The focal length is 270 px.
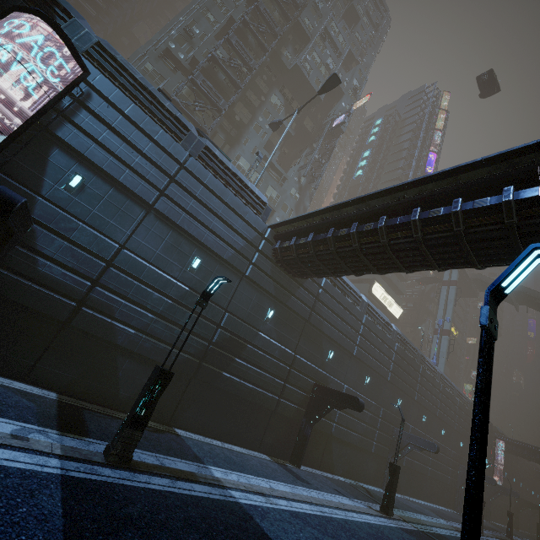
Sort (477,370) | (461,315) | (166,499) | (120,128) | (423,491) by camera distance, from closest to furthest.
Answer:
1. (477,370)
2. (166,499)
3. (120,128)
4. (423,491)
5. (461,315)

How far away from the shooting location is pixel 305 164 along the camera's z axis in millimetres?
38844

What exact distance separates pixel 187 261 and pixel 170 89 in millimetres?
22522

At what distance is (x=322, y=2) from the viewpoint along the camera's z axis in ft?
136

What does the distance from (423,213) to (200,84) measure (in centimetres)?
2787

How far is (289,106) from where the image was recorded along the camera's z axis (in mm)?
39500

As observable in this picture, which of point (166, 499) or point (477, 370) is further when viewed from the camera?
point (166, 499)

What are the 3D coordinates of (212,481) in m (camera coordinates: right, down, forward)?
(-1.85, 6.78, 8.66)

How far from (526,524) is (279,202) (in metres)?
78.9

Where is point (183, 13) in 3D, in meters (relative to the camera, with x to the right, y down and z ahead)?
(-10.62, -31.55, 33.16)

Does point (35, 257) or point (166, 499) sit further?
point (35, 257)

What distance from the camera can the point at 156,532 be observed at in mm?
5211

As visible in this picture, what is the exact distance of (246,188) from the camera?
54.9ft

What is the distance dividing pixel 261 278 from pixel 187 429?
28.6 ft

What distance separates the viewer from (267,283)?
653 inches

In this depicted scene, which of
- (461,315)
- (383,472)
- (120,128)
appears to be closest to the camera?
(120,128)

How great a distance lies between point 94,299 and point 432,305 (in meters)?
64.7

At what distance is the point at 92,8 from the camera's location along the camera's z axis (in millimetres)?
50000

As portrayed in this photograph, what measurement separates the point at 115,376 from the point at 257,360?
732 centimetres

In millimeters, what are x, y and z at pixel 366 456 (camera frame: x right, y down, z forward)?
(7911, 15304, 22109)

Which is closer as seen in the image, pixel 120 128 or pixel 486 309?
pixel 486 309

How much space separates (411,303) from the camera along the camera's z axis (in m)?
61.8

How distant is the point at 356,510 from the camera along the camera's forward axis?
1291 centimetres
